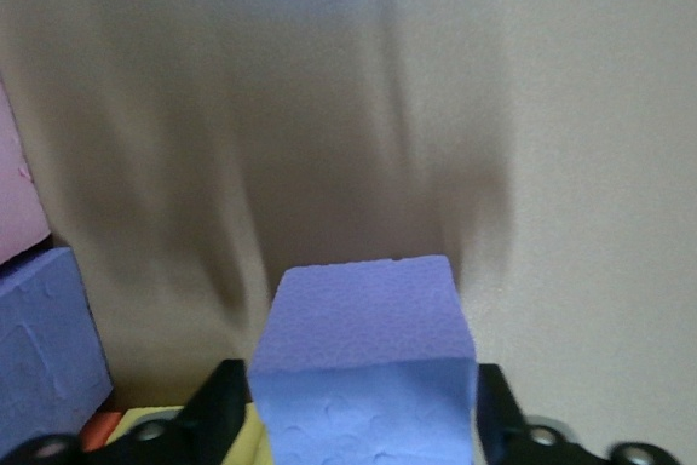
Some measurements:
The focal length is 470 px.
The pink block near (22, 218) gets reached by a sideways scan starting at the image centre if the scan goes which way, left or right?
Left
In the camera image, with column numbers increasing leftward, does the purple block near (55, 380) have a larger or smaller column number than the gripper?
Larger
From the camera's view, to sweep the pink block near (22, 218) away from the gripper, do you sweep to the right?
No
